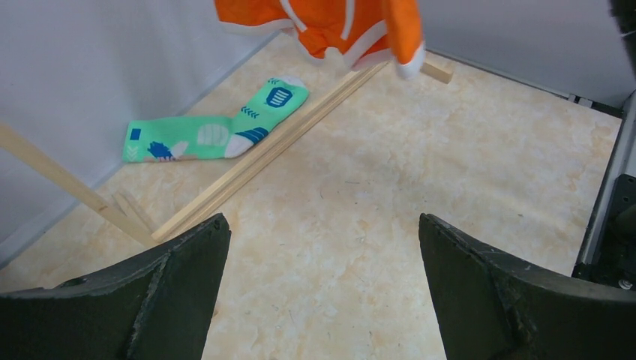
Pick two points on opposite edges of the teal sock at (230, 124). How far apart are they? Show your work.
Actual size ≈ 34.7 cm
Opposite edges: (123, 158), (303, 102)
Size in the image = √((303 − 123)² + (158 − 102)²) = 189 px
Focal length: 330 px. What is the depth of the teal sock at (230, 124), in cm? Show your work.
Depth = focal length × actual size ÷ size in the image = 330 × 34.7 ÷ 189 = 60.6 cm
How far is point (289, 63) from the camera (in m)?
0.718
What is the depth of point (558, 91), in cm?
62.5
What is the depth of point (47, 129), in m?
0.501
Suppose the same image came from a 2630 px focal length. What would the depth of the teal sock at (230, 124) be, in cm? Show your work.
Depth = focal length × actual size ÷ size in the image = 2630 × 34.7 ÷ 189 = 482.9 cm
